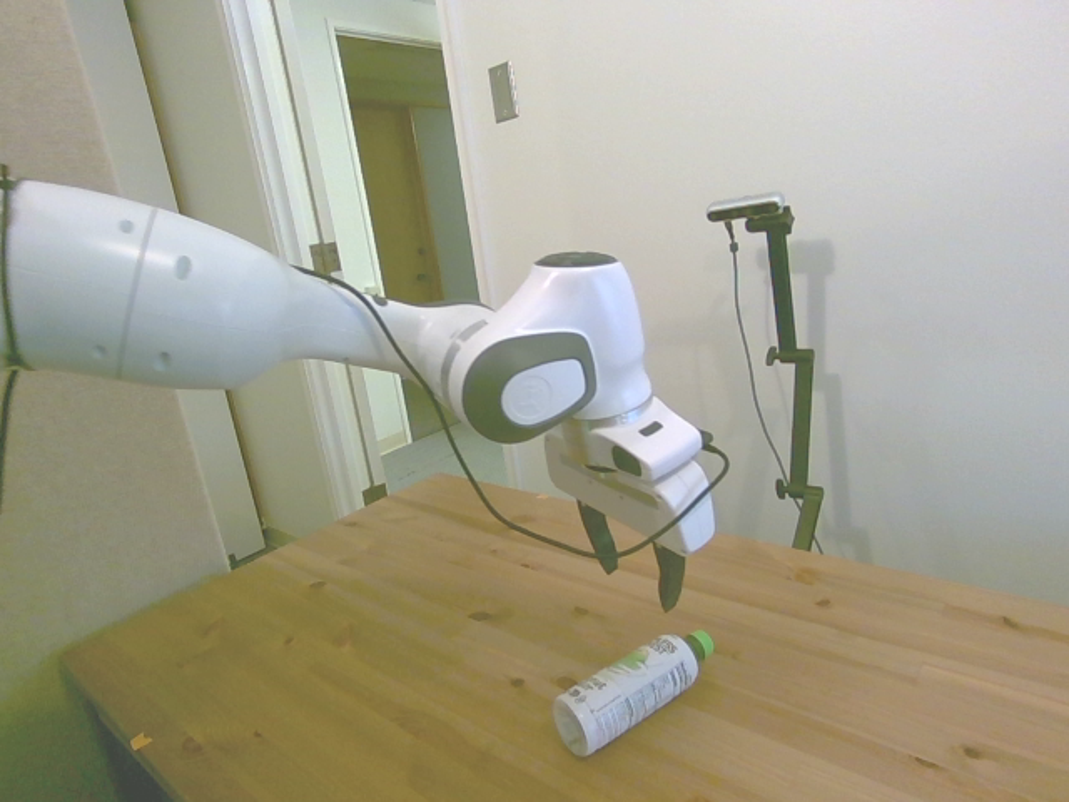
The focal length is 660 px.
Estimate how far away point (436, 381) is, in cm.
54.5
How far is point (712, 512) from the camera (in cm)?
55.6
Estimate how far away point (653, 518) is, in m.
0.572
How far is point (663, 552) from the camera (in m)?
0.594
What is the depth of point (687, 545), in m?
0.548
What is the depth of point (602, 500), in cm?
63.2
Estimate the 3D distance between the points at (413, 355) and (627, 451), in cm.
20.3
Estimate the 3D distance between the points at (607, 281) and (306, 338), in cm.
23.6
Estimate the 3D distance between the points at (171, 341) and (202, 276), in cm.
4.1
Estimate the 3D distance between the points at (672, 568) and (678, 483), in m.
0.114
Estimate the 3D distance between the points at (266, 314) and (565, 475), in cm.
35.2
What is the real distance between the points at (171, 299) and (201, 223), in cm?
6.0
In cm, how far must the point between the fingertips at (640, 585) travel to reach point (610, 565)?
4.1
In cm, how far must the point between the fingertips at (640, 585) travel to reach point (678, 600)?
4.9
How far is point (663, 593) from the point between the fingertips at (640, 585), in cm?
5.6
